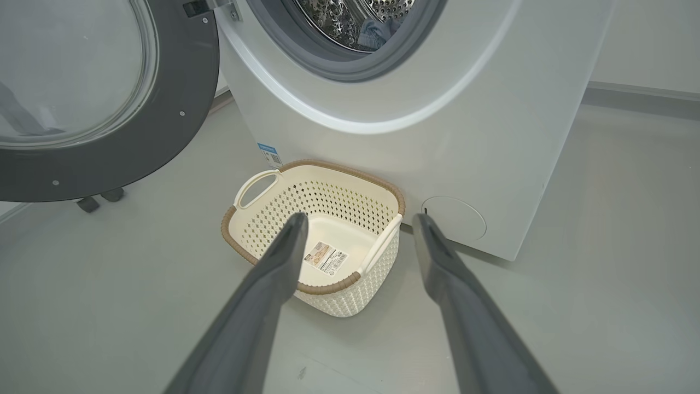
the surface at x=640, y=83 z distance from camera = 64.2cm
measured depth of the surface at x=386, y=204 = 47.7cm
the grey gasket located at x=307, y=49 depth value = 40.4cm
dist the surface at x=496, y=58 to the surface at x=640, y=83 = 71.4cm
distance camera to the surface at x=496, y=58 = 27.0cm
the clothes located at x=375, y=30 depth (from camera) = 40.0cm
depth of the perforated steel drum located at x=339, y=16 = 42.7cm
